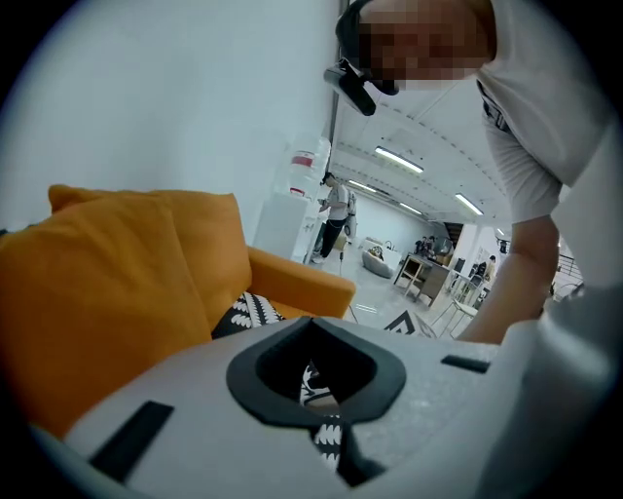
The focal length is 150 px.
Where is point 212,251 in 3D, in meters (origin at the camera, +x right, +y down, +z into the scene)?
(-0.303, 0.013, 0.404)

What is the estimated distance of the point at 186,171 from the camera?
358 mm

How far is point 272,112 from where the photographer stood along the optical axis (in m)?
0.66

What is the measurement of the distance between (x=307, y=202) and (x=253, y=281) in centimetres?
60.0

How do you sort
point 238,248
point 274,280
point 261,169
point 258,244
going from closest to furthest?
point 238,248, point 274,280, point 261,169, point 258,244

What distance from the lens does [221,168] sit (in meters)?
0.52

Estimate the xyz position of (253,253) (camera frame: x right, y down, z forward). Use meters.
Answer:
(-0.265, 0.029, 0.651)

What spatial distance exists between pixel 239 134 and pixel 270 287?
72.6 cm

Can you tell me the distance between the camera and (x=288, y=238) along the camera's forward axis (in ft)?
3.39

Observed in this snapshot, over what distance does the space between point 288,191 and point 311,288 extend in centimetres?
72.4

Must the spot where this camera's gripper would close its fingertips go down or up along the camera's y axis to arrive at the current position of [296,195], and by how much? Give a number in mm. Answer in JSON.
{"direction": "up", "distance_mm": 428}

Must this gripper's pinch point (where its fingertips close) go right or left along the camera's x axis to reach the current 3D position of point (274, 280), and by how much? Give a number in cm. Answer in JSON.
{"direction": "left", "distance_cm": 17.6}

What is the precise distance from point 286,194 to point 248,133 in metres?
0.48

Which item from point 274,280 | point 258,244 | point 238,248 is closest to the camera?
point 238,248

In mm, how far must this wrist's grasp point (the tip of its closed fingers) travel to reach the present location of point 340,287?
615

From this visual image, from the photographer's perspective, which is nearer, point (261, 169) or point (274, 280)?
point (274, 280)

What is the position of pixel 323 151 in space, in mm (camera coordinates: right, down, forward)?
(91, -702, 960)

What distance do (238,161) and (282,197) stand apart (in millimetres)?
430

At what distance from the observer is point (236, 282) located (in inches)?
20.97

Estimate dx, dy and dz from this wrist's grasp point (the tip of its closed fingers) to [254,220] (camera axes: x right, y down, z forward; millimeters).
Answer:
(-420, -250, 914)

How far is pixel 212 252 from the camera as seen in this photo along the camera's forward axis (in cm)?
40.4

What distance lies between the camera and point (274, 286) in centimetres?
67.1

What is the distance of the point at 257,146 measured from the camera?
694 millimetres

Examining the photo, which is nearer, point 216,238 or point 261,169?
point 216,238

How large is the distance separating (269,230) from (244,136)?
652 millimetres

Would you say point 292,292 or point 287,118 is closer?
point 292,292

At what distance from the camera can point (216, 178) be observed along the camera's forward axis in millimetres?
516
